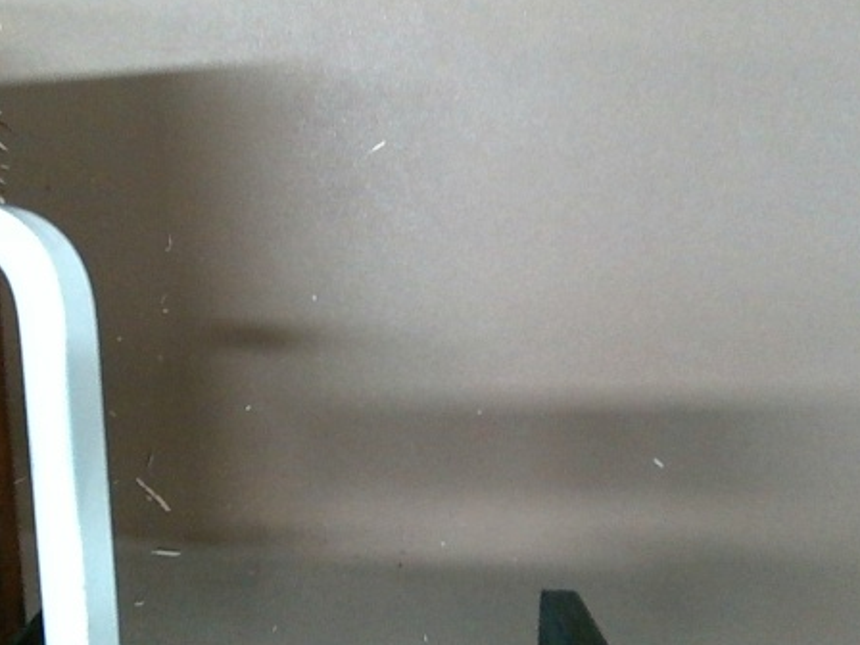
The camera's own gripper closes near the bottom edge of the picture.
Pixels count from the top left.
- Side offset from my fingertips to the white handle?
- Left by 4.1 cm.
